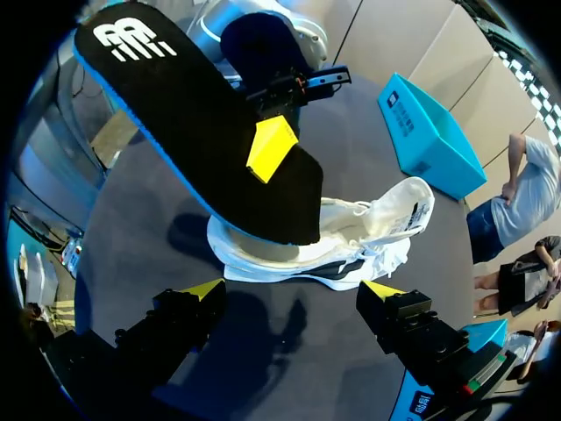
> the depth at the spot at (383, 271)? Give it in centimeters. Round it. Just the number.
23
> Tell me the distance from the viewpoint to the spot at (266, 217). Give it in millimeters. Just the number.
112
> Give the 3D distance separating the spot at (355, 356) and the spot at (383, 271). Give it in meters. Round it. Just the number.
0.14
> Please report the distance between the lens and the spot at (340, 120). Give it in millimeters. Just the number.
413
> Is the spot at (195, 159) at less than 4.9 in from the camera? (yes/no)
yes
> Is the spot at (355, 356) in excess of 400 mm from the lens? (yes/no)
no
